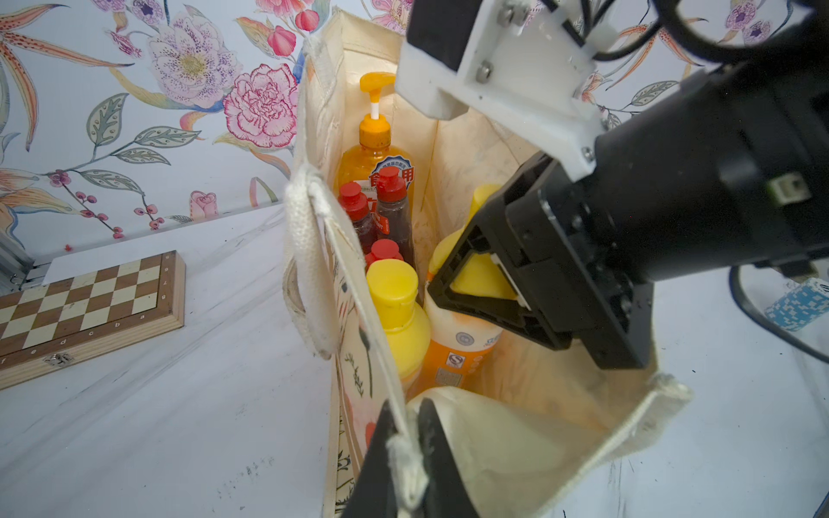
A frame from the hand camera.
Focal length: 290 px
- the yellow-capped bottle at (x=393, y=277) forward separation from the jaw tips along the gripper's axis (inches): 2.5
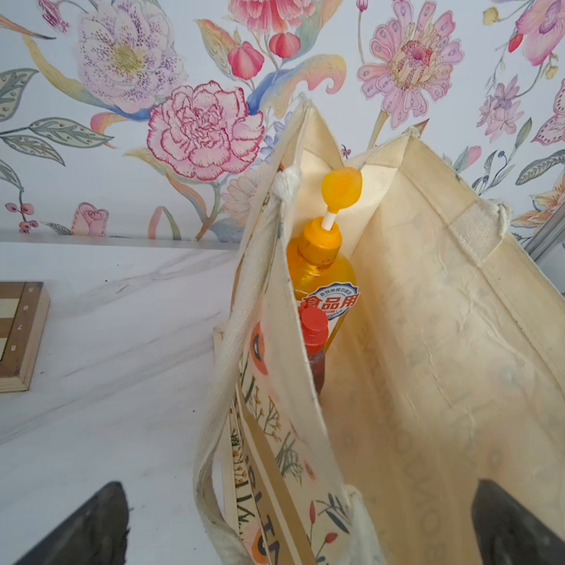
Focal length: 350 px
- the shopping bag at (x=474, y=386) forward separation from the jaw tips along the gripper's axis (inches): 5.4
